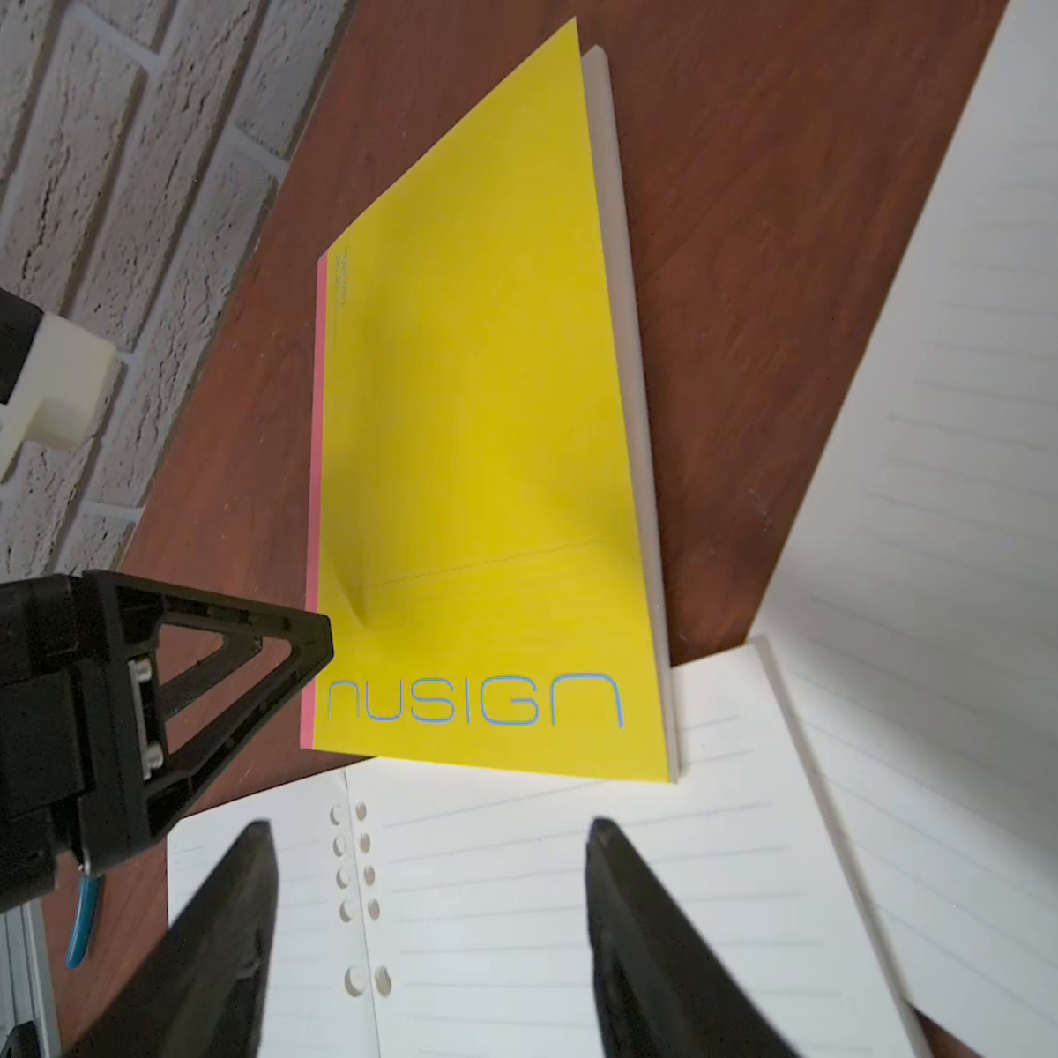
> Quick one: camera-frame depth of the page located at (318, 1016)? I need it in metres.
~0.210 m
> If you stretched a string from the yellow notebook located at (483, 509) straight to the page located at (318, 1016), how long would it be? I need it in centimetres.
~17.7 cm
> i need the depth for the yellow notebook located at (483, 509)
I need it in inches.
~7.7 in
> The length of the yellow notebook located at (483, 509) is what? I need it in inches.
~8.9 in
